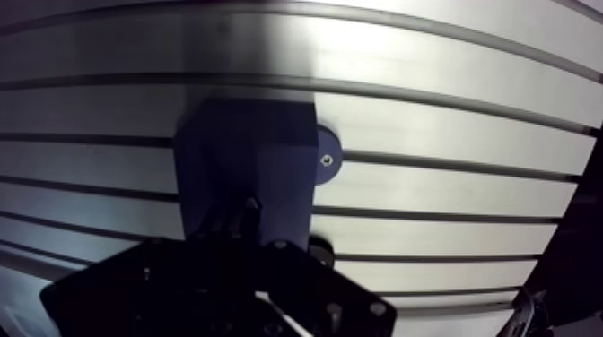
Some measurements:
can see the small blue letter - False.
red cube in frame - False.
